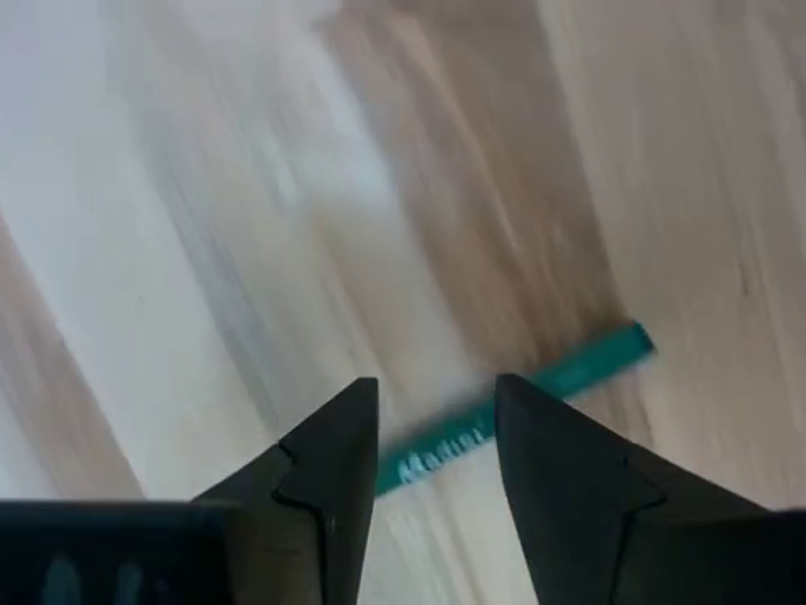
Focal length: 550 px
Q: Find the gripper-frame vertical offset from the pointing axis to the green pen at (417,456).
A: down: 2.1 cm
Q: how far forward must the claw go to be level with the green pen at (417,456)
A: 1.2 cm
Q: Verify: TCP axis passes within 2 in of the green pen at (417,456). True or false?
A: true
